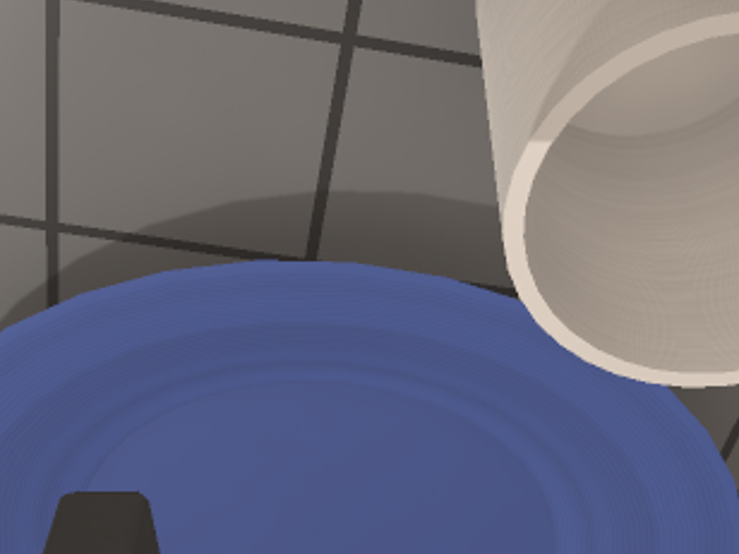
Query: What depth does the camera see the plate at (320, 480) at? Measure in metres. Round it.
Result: Looks like 0.30 metres.
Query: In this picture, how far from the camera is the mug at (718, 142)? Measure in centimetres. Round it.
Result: Maybe 22 centimetres.
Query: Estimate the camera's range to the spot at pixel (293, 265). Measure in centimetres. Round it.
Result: 24 centimetres or so.
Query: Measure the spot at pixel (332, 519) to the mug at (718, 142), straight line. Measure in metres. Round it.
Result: Around 0.16 metres, point to point.
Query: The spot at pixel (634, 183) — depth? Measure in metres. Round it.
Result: The camera is 0.22 metres from the spot at pixel (634, 183).
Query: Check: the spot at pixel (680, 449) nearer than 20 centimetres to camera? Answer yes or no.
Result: No.
